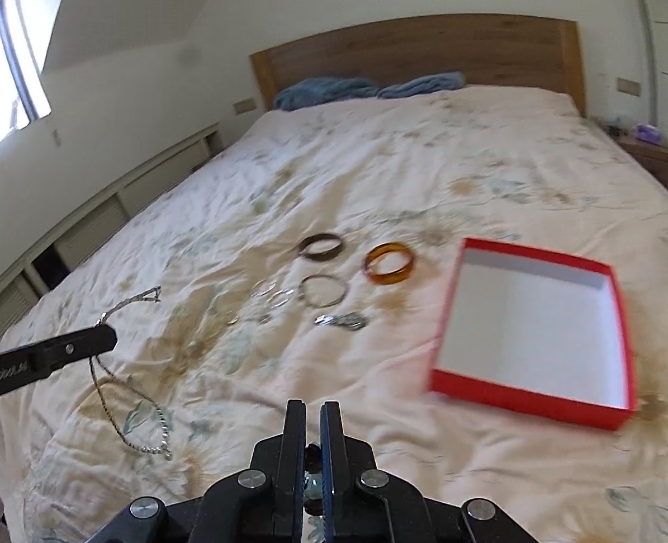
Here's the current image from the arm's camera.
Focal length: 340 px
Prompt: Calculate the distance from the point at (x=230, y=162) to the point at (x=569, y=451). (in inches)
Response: about 54.3 in

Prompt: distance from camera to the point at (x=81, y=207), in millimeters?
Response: about 1336 mm

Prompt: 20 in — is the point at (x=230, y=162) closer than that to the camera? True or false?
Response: false

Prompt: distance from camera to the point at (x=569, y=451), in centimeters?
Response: about 21.4 cm

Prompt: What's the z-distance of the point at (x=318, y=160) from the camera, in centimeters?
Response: about 98.7 cm

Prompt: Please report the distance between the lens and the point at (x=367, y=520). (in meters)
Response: about 0.058 m

